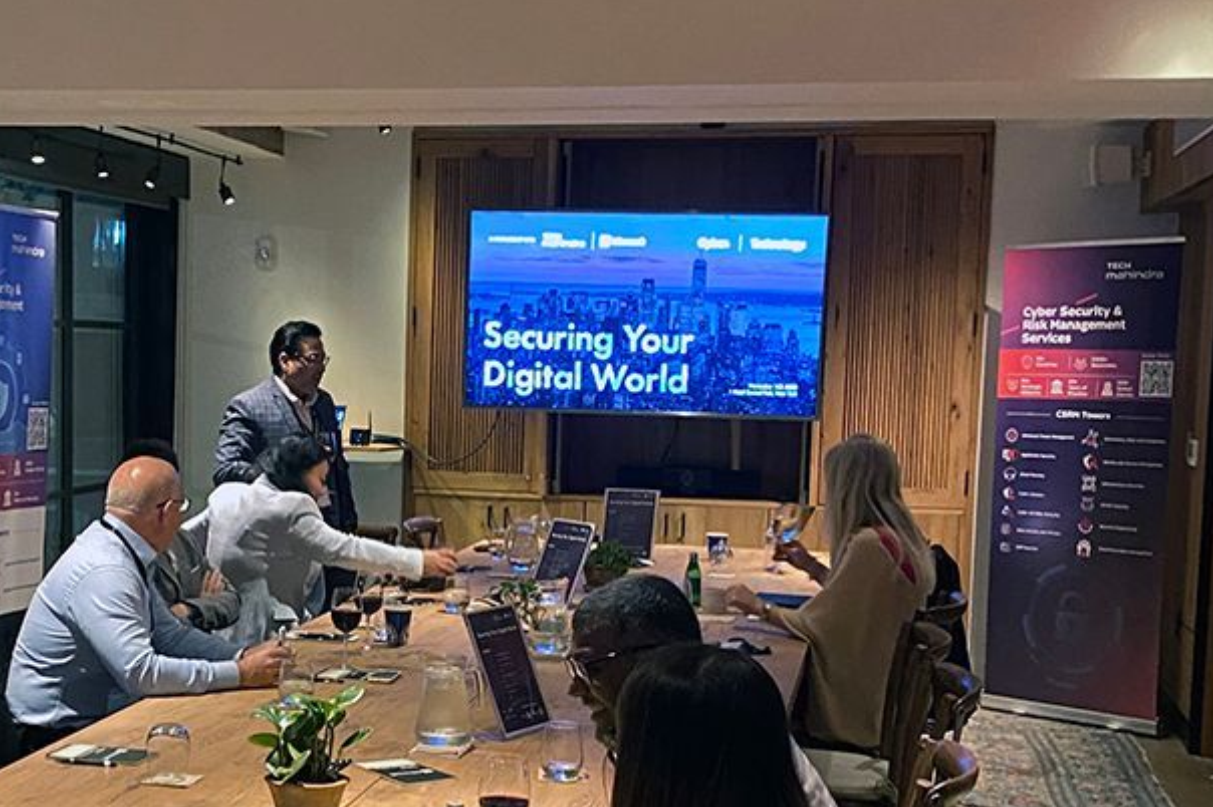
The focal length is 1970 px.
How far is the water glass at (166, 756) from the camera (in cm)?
412.9
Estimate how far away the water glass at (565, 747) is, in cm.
427.7
